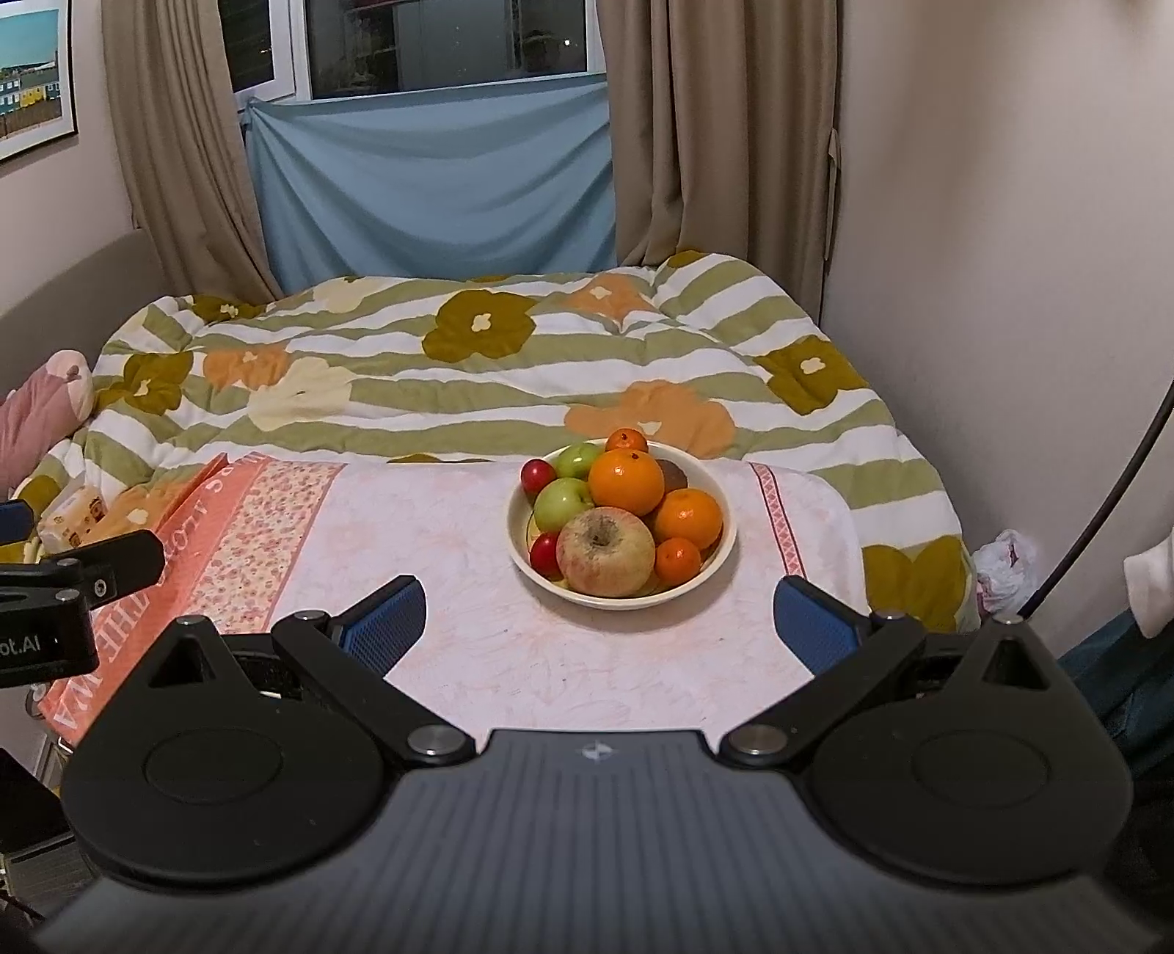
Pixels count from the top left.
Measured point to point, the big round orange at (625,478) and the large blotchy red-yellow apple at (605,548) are 6.6 centimeters apart.
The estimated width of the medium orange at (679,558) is 3.5 centimeters.
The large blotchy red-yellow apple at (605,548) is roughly 7.0 centimeters across.
